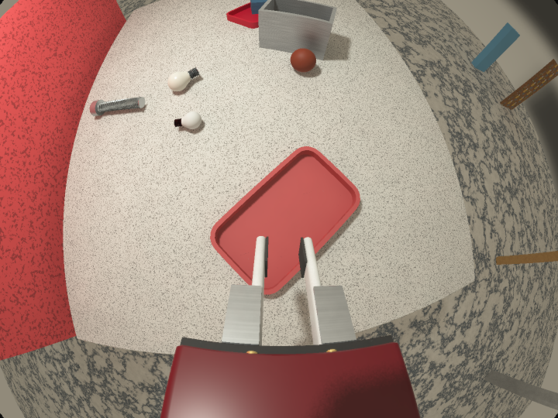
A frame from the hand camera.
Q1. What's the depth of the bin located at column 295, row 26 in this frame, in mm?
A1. Approx. 262 millimetres.

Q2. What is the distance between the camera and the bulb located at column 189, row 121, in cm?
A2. Approx. 25.9 centimetres.

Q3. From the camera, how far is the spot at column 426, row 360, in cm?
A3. Approx. 91.1 centimetres.

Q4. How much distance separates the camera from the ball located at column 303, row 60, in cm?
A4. Approx. 27.7 centimetres.

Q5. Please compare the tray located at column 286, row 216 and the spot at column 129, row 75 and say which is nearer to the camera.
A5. The tray located at column 286, row 216.

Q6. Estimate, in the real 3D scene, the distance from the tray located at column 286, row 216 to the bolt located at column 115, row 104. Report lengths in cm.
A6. Approx. 34.4 centimetres.

